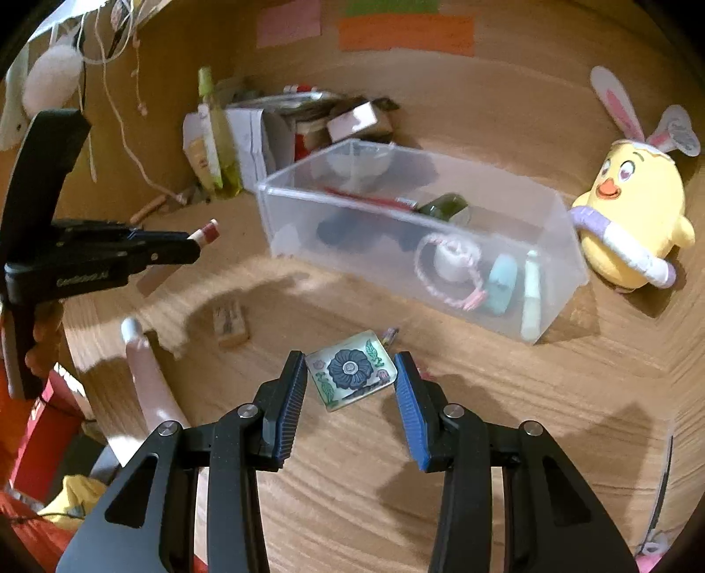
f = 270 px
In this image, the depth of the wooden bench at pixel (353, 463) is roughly 5 in.
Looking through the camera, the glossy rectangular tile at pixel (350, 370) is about 4 in away.
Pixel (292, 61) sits 13 in from the camera.
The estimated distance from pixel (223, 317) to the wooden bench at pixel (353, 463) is 5 in.
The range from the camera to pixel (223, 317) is 8 in.
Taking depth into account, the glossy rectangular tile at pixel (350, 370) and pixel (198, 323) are 6 in apart.
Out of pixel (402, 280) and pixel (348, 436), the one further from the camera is pixel (402, 280).
